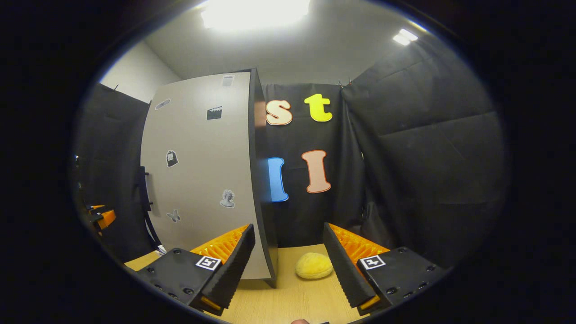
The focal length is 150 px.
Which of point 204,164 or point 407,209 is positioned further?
point 407,209

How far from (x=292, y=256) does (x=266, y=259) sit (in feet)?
1.204

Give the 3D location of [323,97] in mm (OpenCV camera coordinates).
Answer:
(249, -545, 901)

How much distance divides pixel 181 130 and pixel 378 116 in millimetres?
815

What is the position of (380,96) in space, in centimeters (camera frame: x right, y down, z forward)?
(47.5, -40.7, 55.7)

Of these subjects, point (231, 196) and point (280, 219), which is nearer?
point (231, 196)

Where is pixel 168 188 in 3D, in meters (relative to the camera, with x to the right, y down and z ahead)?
(-0.312, 0.070, 0.275)

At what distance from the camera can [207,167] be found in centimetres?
28.3

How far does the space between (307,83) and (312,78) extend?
8.5cm

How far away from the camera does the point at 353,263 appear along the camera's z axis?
6.7cm

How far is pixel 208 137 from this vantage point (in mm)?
286

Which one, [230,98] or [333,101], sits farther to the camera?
[333,101]

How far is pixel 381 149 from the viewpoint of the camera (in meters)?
0.595

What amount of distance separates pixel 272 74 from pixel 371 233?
144.0 centimetres

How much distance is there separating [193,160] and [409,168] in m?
0.730

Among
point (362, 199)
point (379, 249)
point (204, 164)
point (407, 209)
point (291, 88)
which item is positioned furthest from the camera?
point (291, 88)

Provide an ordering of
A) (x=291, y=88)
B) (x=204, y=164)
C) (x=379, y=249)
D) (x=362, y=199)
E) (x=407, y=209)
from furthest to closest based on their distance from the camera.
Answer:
(x=291, y=88) > (x=362, y=199) > (x=407, y=209) > (x=204, y=164) > (x=379, y=249)

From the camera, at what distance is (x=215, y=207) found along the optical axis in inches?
11.14

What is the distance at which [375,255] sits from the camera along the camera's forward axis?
64 mm

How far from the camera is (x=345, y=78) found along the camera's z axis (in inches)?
35.68

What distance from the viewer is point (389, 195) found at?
549mm

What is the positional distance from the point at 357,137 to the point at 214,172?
79.4 cm

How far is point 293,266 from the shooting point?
18.48 inches
